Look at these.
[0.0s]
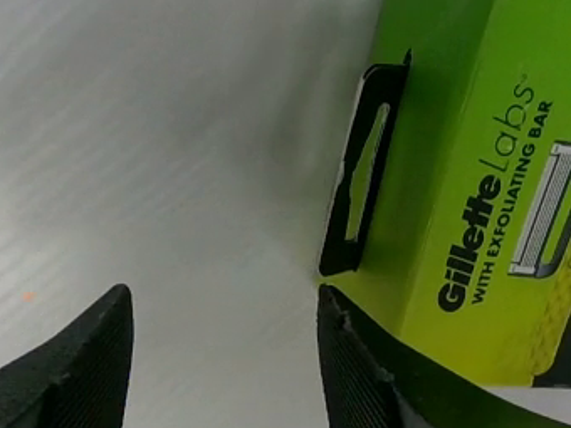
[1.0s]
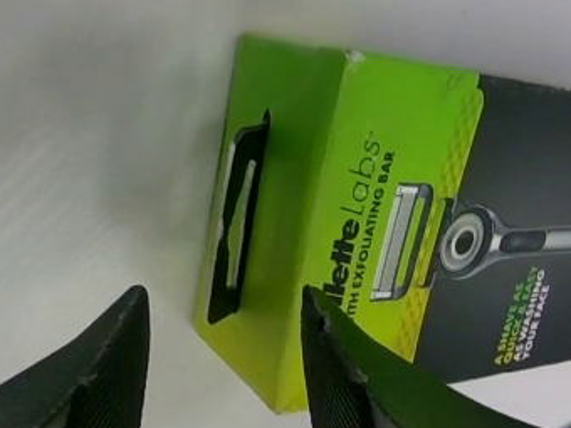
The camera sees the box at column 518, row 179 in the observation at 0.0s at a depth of 14.9 centimeters.
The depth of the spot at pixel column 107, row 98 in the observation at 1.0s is 17.4 centimeters.
